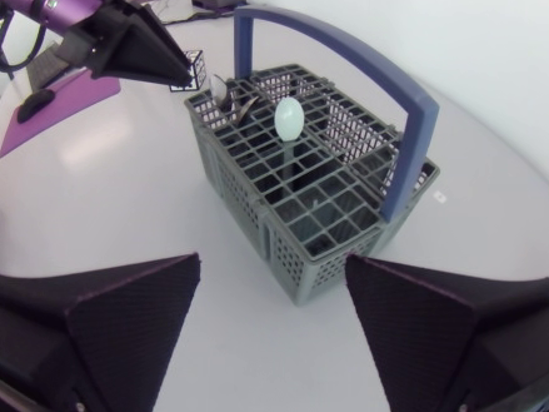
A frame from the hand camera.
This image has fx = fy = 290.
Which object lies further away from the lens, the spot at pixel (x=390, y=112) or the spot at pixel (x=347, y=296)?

The spot at pixel (x=390, y=112) lies farther out.

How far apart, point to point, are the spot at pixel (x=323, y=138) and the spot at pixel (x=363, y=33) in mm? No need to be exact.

The distance is about 548 millimetres.

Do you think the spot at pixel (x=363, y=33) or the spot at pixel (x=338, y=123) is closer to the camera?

Closer: the spot at pixel (x=338, y=123)

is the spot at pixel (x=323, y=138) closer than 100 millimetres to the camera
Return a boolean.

false

